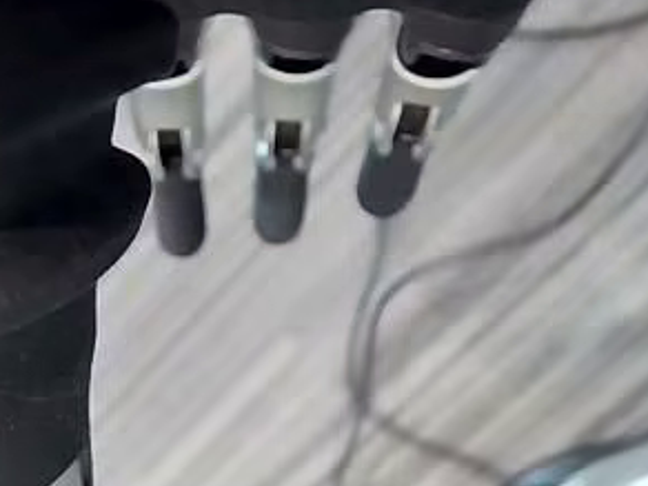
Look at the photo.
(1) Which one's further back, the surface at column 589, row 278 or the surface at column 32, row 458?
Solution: the surface at column 589, row 278
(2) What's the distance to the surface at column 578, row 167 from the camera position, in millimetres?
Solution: approx. 565 millimetres
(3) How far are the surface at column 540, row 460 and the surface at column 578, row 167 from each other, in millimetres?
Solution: approx. 235 millimetres
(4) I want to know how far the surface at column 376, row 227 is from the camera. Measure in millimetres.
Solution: approx. 599 millimetres
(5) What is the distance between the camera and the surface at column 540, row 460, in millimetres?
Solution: approx. 533 millimetres
